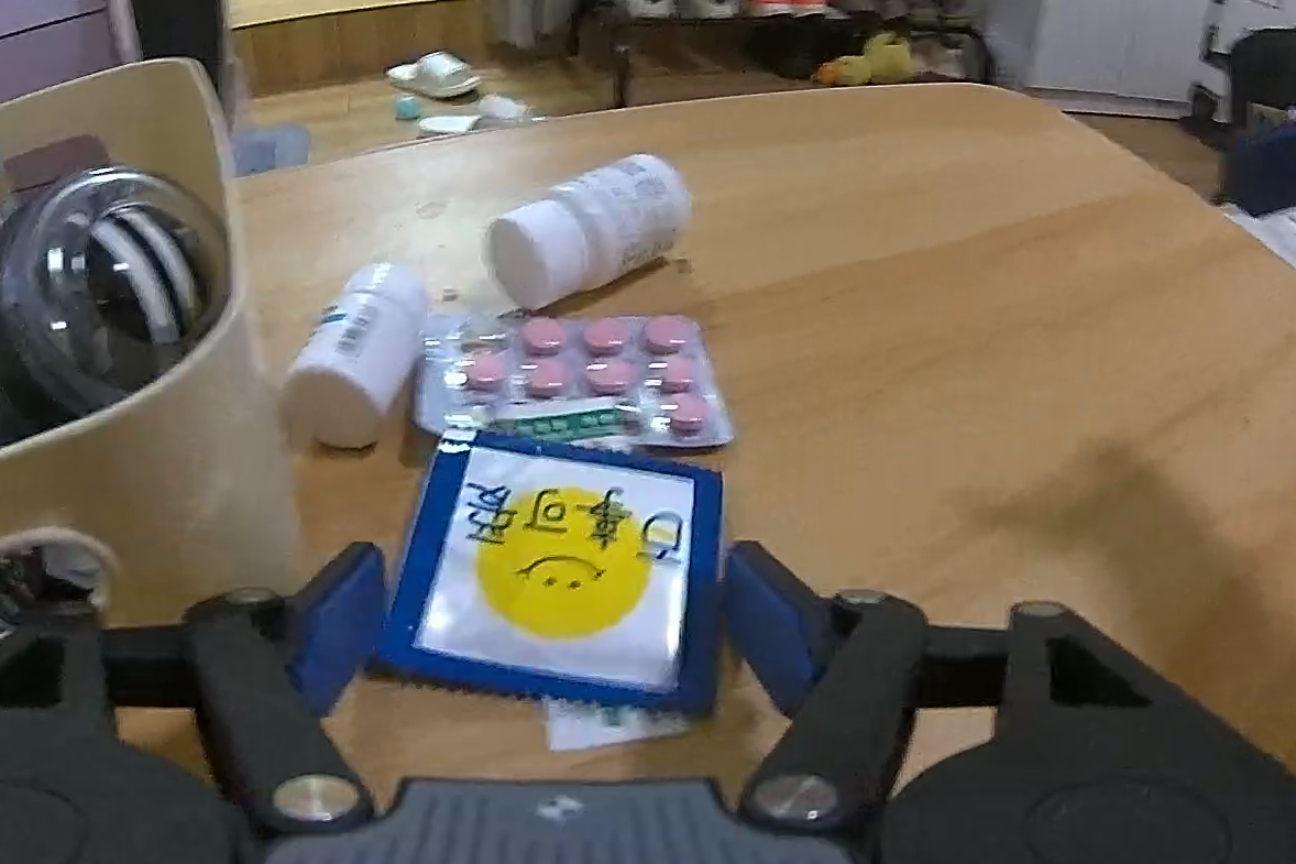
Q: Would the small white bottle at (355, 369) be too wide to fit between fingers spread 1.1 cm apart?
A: Yes.
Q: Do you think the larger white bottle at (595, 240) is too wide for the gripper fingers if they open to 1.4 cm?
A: Yes.
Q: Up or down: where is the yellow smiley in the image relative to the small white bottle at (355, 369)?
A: down
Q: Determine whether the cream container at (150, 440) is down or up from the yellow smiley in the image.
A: up
